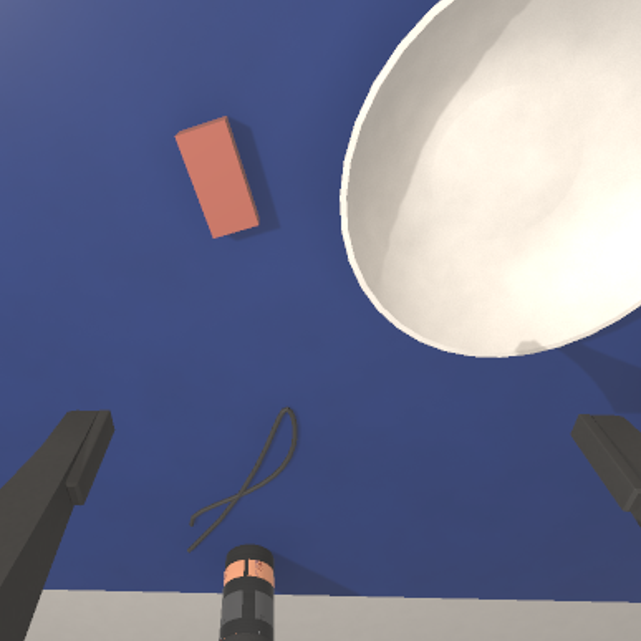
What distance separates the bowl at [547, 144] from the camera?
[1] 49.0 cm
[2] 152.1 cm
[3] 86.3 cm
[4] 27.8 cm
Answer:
4
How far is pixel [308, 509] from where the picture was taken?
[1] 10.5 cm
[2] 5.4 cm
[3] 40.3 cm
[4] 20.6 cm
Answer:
3
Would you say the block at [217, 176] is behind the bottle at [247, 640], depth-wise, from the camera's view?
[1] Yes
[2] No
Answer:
2
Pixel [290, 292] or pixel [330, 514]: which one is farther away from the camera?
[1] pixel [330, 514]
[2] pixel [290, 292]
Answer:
1
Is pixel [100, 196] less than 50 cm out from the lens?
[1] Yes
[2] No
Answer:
1
